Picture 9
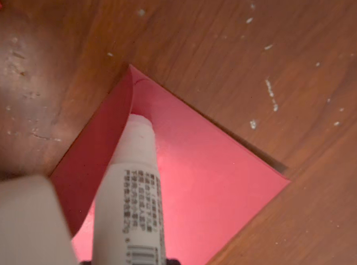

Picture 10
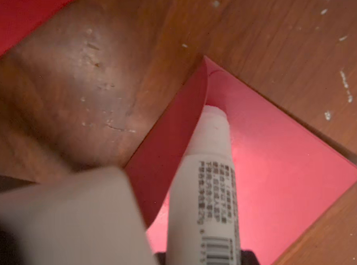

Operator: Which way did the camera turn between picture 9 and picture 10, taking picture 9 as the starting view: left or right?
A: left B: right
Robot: A
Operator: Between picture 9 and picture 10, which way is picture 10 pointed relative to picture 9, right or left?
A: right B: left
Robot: B
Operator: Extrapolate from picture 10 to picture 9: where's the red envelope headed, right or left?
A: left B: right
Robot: A
